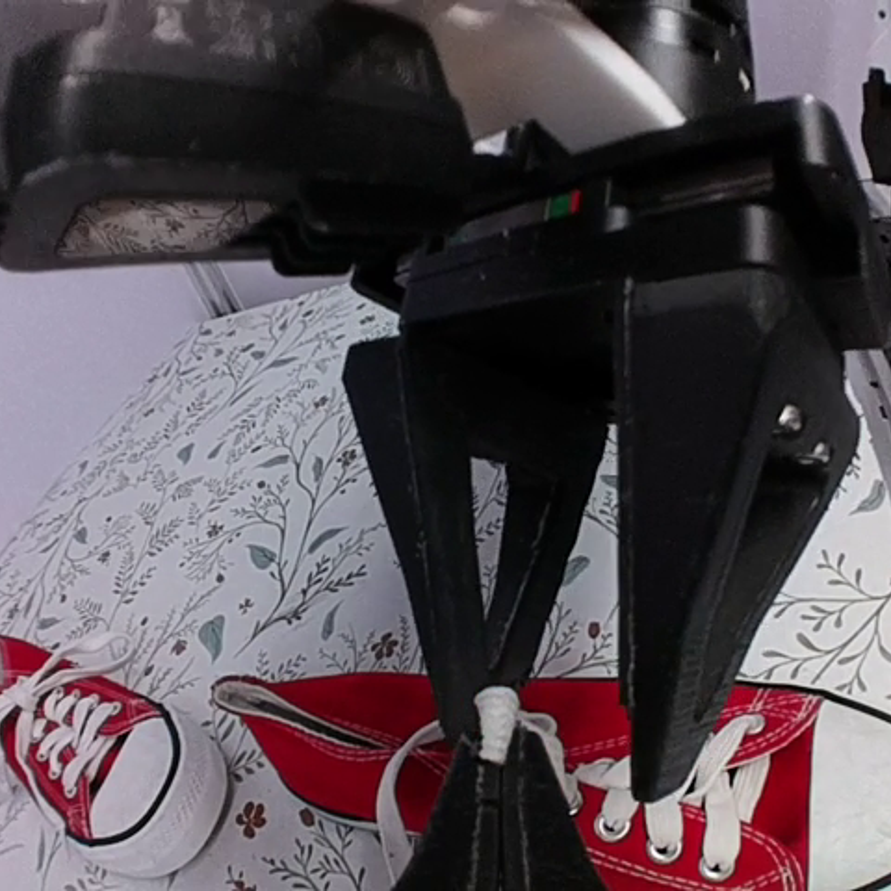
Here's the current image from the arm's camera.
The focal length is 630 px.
<question>Would a person carrying the red shoe near [815, 793] over to the white knot near [498, 704] have to move it toward the right or the left side of the photo?</question>
<answer>left</answer>
<question>Is the white knot near [498, 704] a place that the red shoe near [815, 793] reaches by moving closer to the camera or farther from the camera?</question>
<answer>closer</answer>
